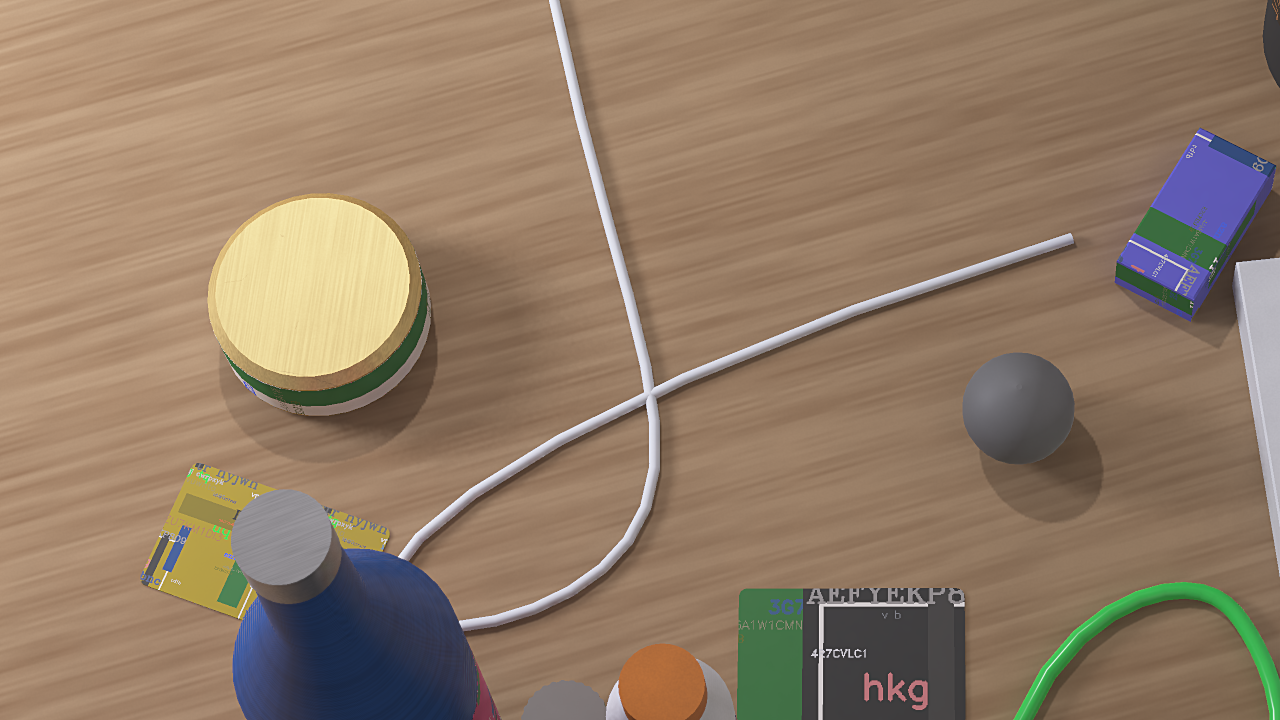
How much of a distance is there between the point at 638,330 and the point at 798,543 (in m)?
0.109

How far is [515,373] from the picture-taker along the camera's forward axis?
132.8 centimetres

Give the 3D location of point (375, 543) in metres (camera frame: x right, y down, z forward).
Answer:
(-0.103, 0.071, 1.304)

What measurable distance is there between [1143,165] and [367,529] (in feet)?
1.120

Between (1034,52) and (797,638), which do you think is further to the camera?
(1034,52)

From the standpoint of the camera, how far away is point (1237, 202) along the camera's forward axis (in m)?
1.305

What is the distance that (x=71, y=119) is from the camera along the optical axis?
1391 millimetres

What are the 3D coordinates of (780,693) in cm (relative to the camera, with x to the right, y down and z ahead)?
(5.3, 12.6, 126.6)

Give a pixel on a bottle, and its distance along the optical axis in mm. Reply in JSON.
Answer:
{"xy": [343, 627], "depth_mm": 1026}

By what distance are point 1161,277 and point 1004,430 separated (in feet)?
0.306

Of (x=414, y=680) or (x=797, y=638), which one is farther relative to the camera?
(x=797, y=638)

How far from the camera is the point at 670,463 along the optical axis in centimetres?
130.7

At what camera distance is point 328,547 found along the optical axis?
0.982m

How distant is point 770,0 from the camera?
4.541 feet

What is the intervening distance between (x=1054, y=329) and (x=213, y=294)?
1.085 feet

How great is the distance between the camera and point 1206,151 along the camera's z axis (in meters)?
1.315

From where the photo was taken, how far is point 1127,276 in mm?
1308

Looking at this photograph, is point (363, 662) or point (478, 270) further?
point (478, 270)

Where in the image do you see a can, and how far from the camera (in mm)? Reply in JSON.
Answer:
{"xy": [320, 304], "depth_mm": 1309}
